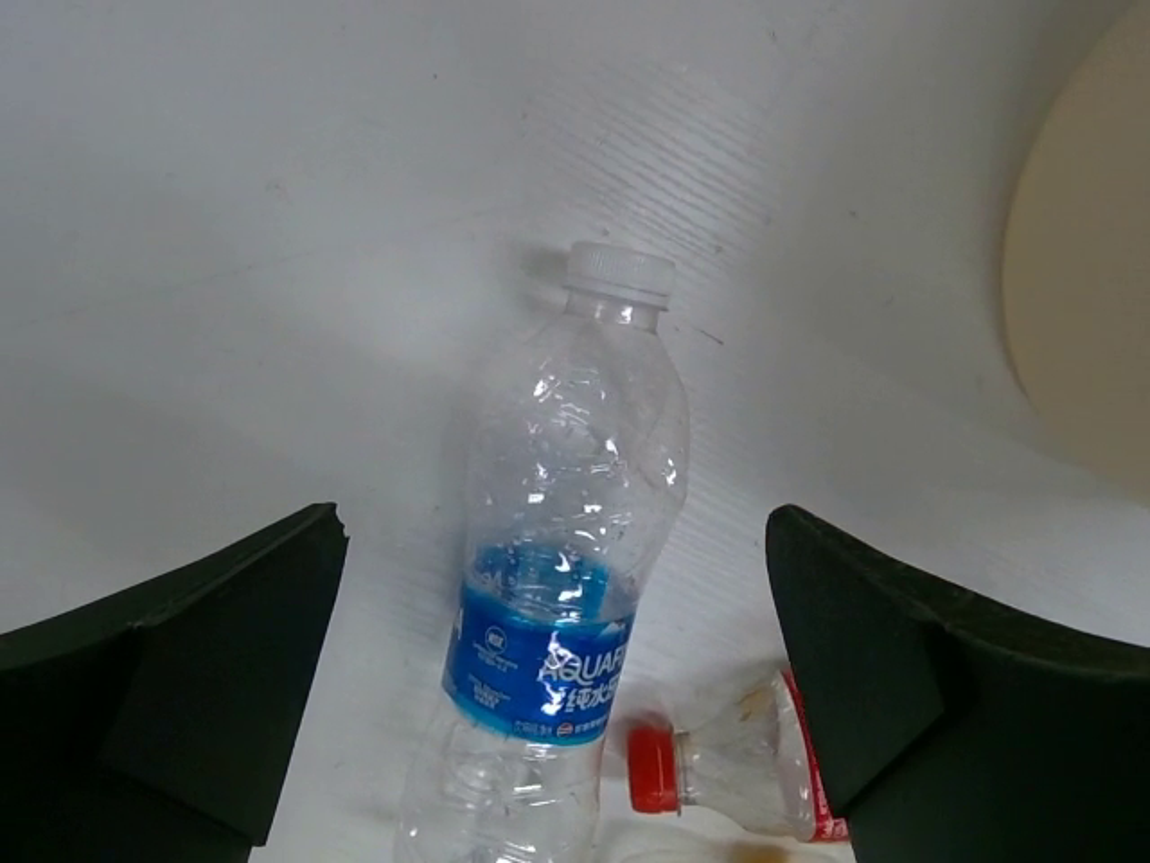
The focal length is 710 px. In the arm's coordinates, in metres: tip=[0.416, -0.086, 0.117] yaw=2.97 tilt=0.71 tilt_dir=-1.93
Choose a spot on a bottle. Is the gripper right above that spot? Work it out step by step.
Bottle: at (577, 468)
Going straight down, the gripper lands at: (518, 433)
Gap right in the image ≈ 0.020 m
Gap up in the image ≈ -0.014 m
Image right, in the arm's axes = (cos(yaw), sin(yaw)) = (cos(2.97), sin(2.97)) = (-0.985, 0.171)
Image up, in the arm's axes = (-sin(yaw), cos(yaw)) = (-0.171, -0.985)
Move = gap right · image right + gap up · image up = 0.020 · (-0.985, 0.171) + (-0.014) · (-0.171, -0.985) = (-0.017, 0.017) m
Target = tip + move = (0.416, -0.086) + (-0.017, 0.017) = (0.399, -0.069) m
Length of the move = √((-0.017)² + 0.017²) = 0.024 m
Lined up (within 0.02 m)? 0.024 ≥ 0.02, so no
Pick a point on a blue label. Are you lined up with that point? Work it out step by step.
Blue label: at (536, 682)
Going straight down, the gripper lands at: (518, 433)
Gap right in the image ≈ -0.001 m
Gap up in the image ≈ -0.063 m
Image right, in the arm's axes = (cos(yaw), sin(yaw)) = (cos(2.97), sin(2.97)) = (-0.985, 0.171)
Image up, in the arm's axes = (-sin(yaw), cos(yaw)) = (-0.171, -0.985)
Move = gap right · image right + gap up · image up = -0.001 · (-0.985, 0.171) + (-0.063) · (-0.171, -0.985) = (0.012, 0.062) m
Target = tip + move = (0.416, -0.086) + (0.012, 0.062) = (0.428, -0.024) m
Length of the move = √(0.012² + 0.062²) = 0.063 m
Lined up (within 0.02 m)? 0.063 ≥ 0.02, so no
